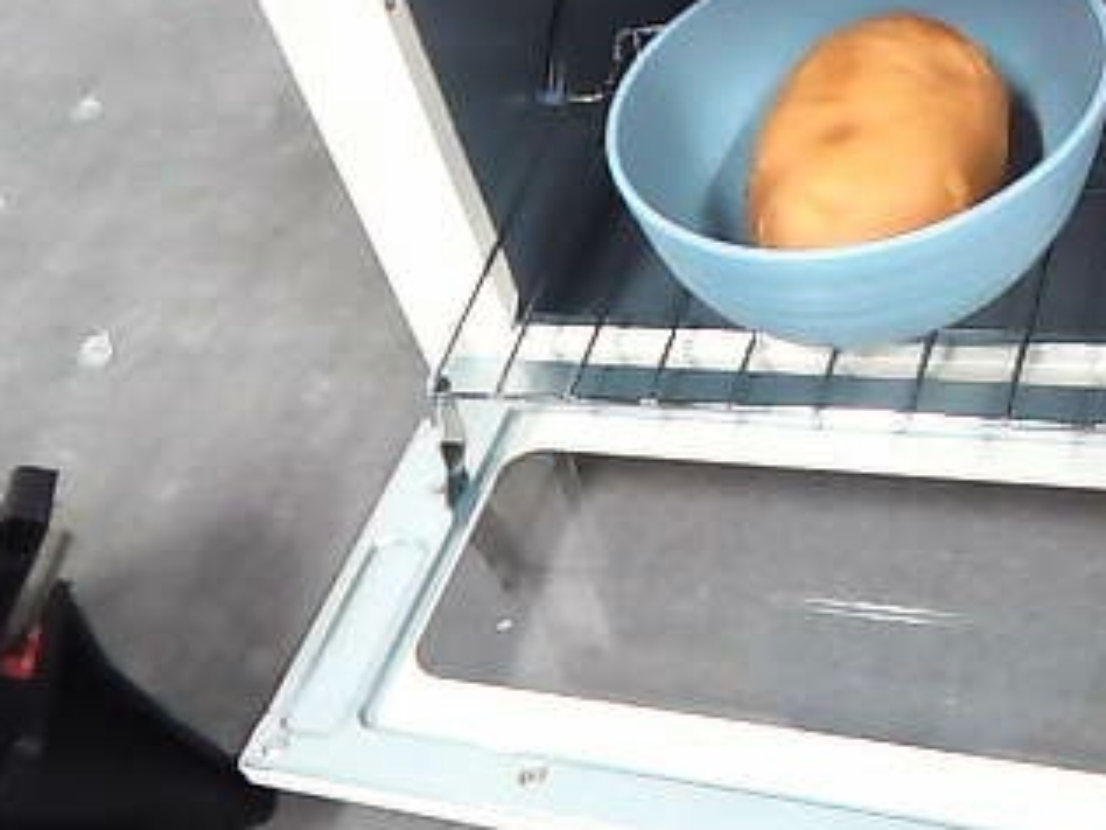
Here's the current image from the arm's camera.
How much is the width of the orange-brown potato? Answer in millimetres. No need to be exact. Format: JSON

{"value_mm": 61}

I'd like the distance from the camera to the orange-brown potato. Answer in millimetres. No need to be exact. Format: JSON

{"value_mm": 365}

